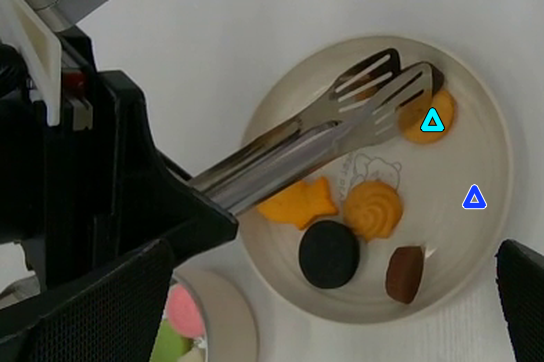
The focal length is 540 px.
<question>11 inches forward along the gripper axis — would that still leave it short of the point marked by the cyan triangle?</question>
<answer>Nope</answer>
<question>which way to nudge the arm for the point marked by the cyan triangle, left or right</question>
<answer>Right</answer>
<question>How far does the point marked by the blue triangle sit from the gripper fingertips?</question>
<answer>8.5 inches</answer>
